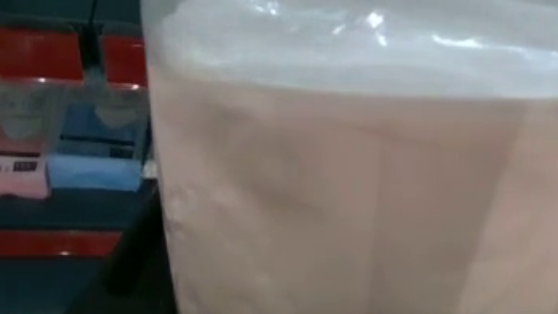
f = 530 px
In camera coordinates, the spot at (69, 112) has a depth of 773 millimeters.
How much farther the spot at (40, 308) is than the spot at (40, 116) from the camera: 289 millimeters.
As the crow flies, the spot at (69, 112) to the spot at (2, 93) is 98 millimeters.
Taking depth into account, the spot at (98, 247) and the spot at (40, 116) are 201 millimeters apart.
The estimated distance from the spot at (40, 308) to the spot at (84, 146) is 474 millimeters.
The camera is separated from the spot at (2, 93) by 779 millimeters.
